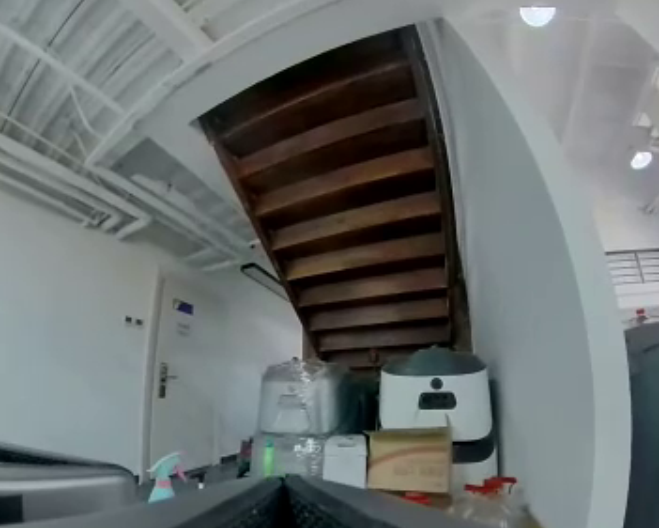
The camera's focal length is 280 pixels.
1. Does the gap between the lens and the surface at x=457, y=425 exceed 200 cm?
Nope.
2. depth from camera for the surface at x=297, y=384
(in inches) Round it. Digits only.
57
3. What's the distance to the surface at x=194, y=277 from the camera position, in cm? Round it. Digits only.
296
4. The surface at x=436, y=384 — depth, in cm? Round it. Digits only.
115
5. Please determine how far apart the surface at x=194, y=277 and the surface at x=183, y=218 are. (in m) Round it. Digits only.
0.94
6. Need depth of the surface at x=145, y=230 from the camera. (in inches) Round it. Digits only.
98
